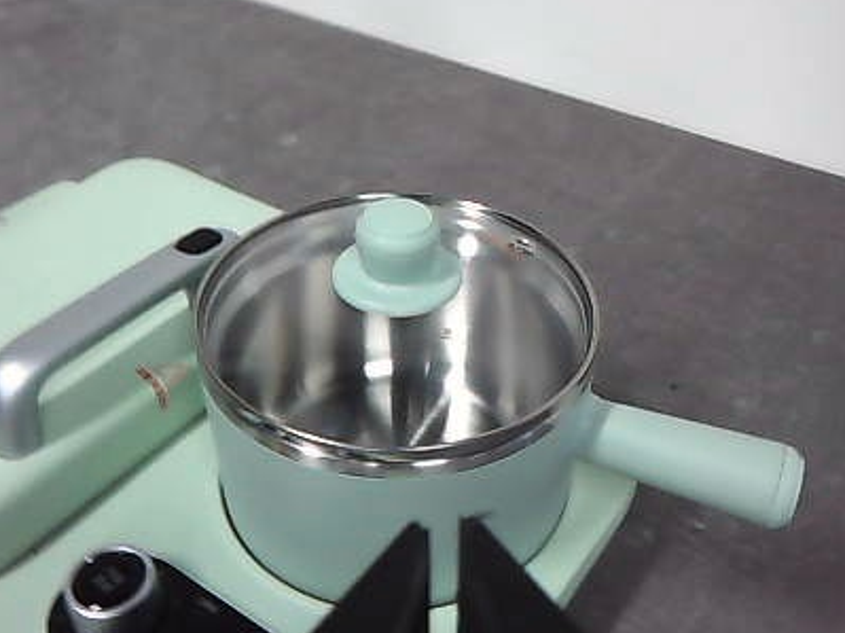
[request] distance left right from fingers to the knob near 115,598? Use a full sentence.
[reply] The left/right gap between the gripper fingers and the knob near 115,598 measures 119 millimetres left.
[request] Please tell me how far I should go up or down in the gripper frame to center on the knob near 115,598. Use a full sentence.
[reply] In the gripper's frame, the knob near 115,598 sits relative to its pointing line, up or down, at 148 millimetres down.
[request] How far does the arm still need to advance before the fingertips are even with the knob near 115,598? Use a full sentence.
[reply] Only counting the approach direction, the knob near 115,598 is forward of the fingertip plane by 187 millimetres.
